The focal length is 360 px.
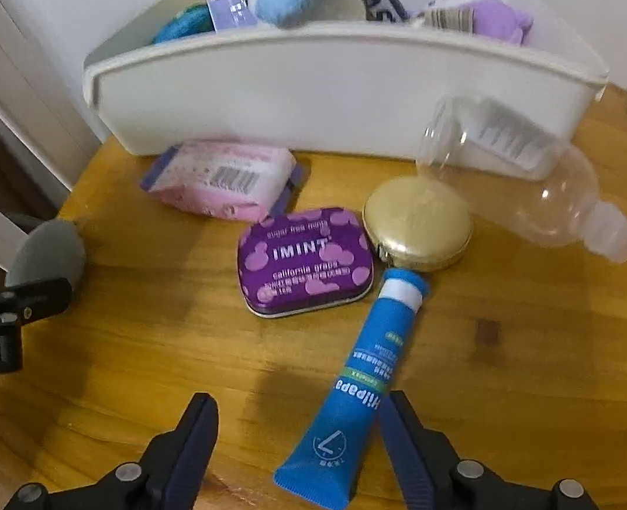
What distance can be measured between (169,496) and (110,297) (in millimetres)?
149

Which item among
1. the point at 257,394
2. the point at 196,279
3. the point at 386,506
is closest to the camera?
the point at 386,506

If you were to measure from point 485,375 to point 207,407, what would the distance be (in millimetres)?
113

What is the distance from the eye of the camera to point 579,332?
0.14 metres

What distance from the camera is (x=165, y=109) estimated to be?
19.2 cm

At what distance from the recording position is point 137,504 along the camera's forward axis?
59 millimetres

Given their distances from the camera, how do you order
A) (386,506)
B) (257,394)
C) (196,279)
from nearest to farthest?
1. (386,506)
2. (257,394)
3. (196,279)

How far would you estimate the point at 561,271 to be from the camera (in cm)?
15.9

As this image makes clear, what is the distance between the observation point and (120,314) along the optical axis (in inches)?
6.87

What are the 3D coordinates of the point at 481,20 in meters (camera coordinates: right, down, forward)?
(0.123, -0.177, 0.206)

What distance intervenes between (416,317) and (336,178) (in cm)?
9.3

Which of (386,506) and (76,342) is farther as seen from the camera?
(76,342)

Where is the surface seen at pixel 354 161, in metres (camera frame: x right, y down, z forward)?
(0.024, -0.056, 0.212)

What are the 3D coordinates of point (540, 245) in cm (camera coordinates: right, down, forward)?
(11.8, -0.9, 16.4)

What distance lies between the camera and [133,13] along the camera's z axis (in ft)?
1.12

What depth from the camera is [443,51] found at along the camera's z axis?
0.442 feet

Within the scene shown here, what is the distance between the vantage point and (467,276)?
16.3 cm

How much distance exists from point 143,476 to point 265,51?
0.17 meters

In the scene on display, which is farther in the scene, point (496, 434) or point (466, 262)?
point (466, 262)

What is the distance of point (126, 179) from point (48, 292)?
10.9 cm

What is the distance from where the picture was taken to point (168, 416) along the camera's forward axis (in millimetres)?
143

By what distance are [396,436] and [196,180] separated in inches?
6.47
